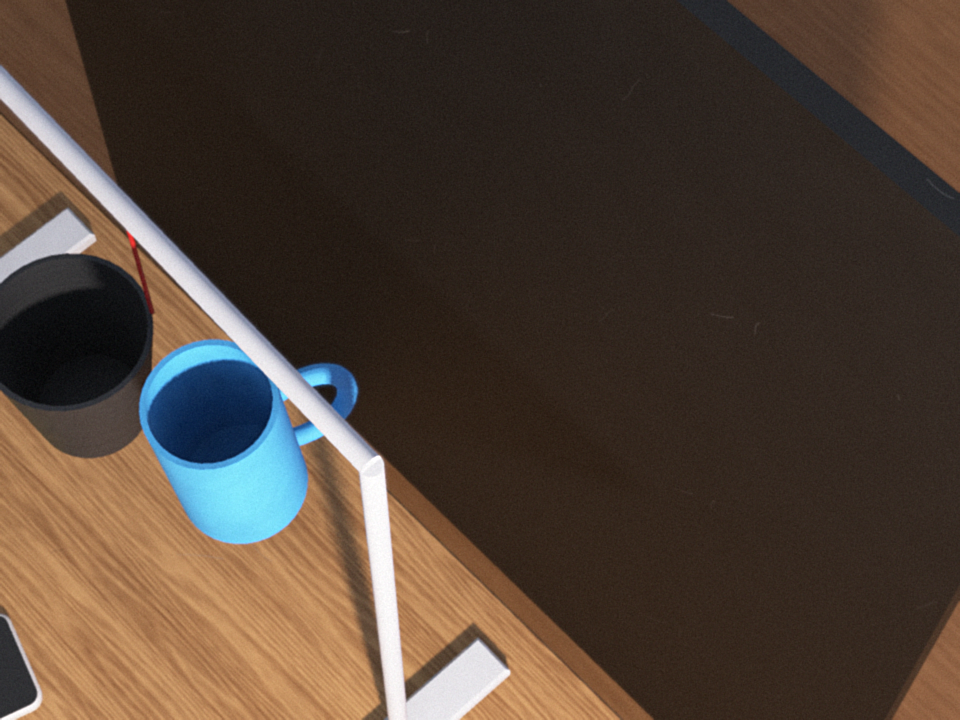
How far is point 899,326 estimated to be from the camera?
1.339 meters

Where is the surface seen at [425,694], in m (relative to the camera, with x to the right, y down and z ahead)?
(-0.034, 0.211, 1.461)

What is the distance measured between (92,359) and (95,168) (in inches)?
8.24

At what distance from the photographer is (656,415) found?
5.687 ft

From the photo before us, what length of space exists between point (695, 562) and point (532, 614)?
19.08 inches

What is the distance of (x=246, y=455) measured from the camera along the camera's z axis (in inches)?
42.21

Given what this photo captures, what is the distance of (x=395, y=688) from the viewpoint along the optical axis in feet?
4.400

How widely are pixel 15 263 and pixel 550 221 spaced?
372 millimetres

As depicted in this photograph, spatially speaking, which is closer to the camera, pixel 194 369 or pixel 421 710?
pixel 194 369

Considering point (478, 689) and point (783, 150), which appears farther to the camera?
point (478, 689)

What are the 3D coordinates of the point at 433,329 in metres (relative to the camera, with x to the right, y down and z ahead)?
(-0.040, -0.026, 2.005)

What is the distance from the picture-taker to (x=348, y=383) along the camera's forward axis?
1122 mm

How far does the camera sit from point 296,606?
149.9cm

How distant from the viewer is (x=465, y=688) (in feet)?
4.800

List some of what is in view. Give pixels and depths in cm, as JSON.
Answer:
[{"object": "cup", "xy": [76, 351], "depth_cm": 129.4}]

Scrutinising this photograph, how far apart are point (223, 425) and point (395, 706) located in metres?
0.268

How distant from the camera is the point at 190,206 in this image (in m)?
2.342

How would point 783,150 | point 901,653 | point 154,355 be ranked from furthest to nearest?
point 901,653
point 154,355
point 783,150
